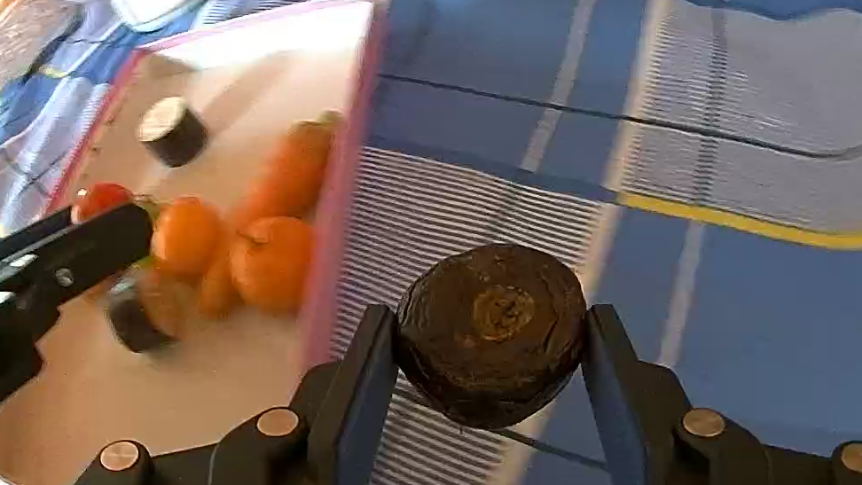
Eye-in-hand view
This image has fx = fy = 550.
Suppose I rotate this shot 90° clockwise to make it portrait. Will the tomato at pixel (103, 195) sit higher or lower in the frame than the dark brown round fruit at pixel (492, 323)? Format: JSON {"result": "higher"}
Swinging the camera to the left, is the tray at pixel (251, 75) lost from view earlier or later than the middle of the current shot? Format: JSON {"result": "later"}
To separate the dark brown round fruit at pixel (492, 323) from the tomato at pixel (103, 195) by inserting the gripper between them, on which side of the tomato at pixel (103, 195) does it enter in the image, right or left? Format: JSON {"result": "right"}
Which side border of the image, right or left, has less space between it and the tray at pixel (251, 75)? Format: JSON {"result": "left"}
